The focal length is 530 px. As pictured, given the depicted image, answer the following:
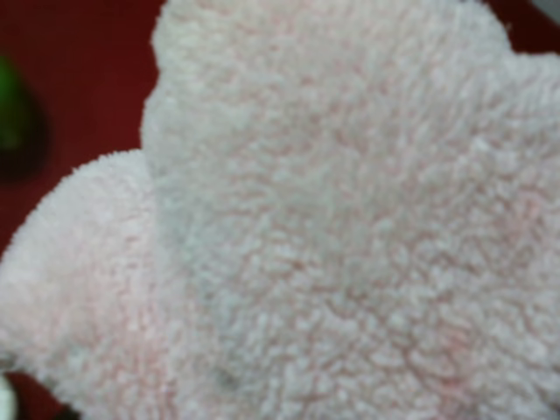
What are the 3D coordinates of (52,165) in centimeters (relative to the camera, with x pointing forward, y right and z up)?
(36.0, -15.4, 3.1)

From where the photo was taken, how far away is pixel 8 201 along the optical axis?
35.8 centimetres

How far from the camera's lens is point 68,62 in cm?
37.0

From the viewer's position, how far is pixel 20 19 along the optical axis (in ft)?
1.25

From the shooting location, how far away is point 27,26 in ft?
1.25

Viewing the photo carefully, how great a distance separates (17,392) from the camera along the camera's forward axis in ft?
1.04

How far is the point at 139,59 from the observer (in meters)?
0.36

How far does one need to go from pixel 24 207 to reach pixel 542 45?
0.35 meters

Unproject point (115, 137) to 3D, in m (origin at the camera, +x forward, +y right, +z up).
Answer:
(0.356, -0.111, 0.049)

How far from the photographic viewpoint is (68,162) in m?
0.36

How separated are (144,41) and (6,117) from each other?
0.335 ft

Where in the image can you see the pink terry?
[332, 219]

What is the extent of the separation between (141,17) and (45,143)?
0.11m

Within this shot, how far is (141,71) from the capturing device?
14.29 inches

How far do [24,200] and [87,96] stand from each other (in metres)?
0.08
